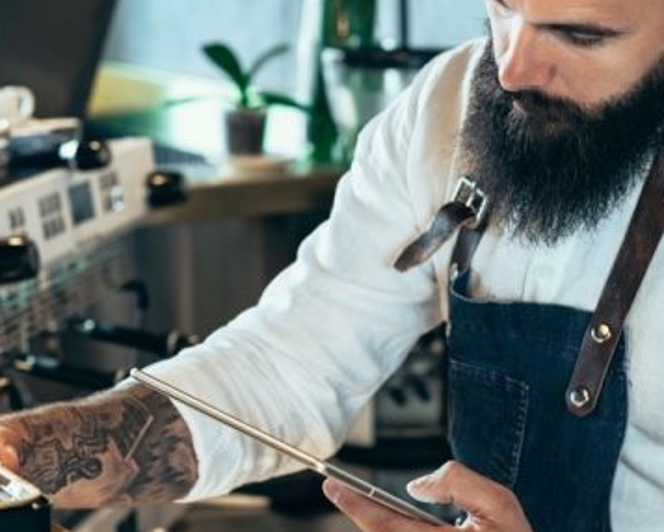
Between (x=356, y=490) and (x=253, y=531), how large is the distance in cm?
165

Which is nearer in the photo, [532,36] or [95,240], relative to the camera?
[532,36]

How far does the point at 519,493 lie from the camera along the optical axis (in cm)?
183

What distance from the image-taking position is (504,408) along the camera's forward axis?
6.01ft

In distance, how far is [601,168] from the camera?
172 centimetres

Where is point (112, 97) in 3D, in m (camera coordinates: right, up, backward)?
(-0.58, 0.45, -5.25)

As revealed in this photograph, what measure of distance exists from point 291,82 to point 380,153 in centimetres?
260

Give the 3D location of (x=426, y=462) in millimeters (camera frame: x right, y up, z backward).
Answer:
(149, -309, -3079)

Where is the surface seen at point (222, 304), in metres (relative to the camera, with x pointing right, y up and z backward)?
(-0.19, -0.07, -3.40)

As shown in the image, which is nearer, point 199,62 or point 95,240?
point 95,240

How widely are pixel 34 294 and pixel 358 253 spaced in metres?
0.55

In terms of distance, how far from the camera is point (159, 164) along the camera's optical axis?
446 cm

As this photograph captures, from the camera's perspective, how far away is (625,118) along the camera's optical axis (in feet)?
5.56

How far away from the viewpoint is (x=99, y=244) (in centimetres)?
255

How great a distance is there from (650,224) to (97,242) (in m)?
1.00

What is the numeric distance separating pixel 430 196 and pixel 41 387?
1151mm

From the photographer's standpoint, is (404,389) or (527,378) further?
(404,389)

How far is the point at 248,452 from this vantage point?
6.15 feet

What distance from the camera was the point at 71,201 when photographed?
2.43 metres

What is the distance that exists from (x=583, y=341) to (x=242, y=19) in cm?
309

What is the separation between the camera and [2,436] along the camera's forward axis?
1.69 m

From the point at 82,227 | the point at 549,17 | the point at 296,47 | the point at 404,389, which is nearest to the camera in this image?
the point at 549,17

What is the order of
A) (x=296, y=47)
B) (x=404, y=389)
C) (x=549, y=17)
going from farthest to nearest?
(x=296, y=47), (x=404, y=389), (x=549, y=17)
